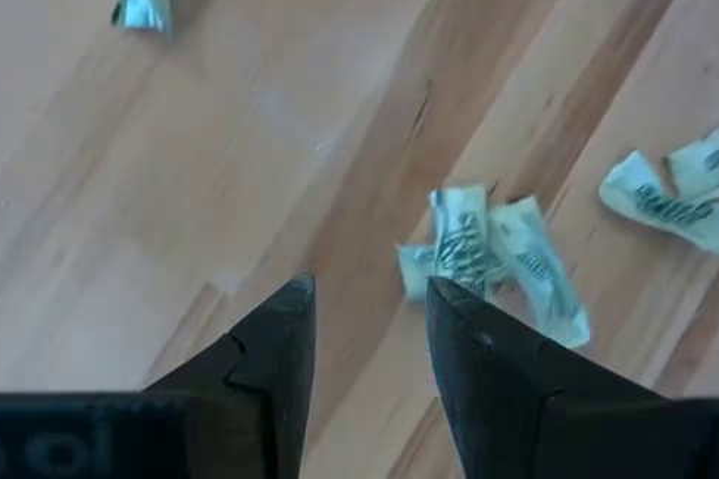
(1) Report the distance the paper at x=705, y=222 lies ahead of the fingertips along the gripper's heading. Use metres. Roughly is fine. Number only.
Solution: 0.09
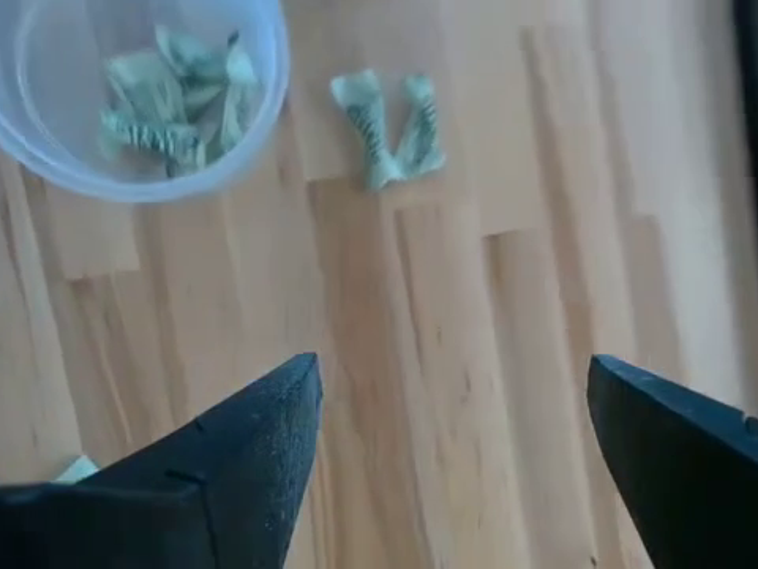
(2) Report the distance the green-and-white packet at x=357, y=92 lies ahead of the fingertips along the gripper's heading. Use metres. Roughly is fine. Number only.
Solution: 0.19
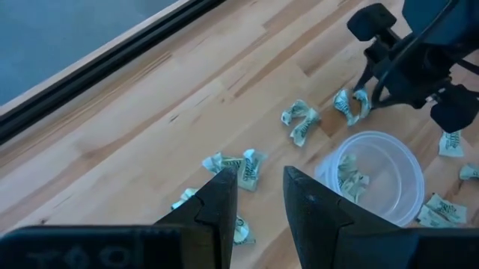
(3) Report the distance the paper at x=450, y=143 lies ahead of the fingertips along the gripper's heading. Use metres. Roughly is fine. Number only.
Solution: 0.25
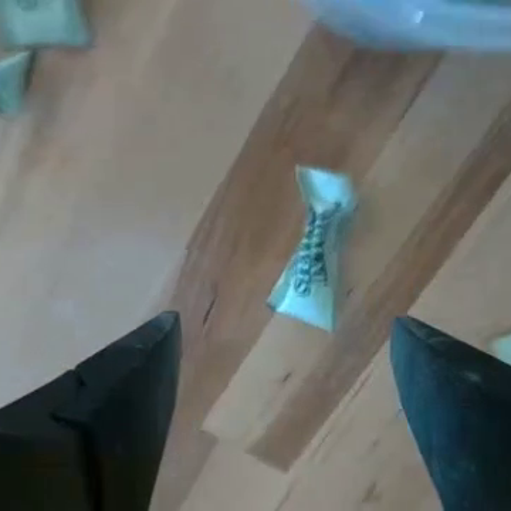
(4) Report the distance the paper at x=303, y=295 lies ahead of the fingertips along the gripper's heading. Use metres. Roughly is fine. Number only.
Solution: 0.06
